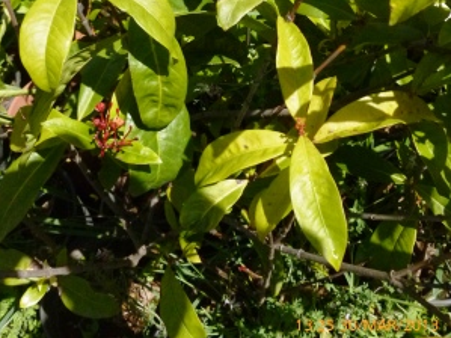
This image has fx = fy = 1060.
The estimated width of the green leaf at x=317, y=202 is 0.050 m.
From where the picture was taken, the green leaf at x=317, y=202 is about 1.085 m away.
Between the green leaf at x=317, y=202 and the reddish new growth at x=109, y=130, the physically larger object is the green leaf.
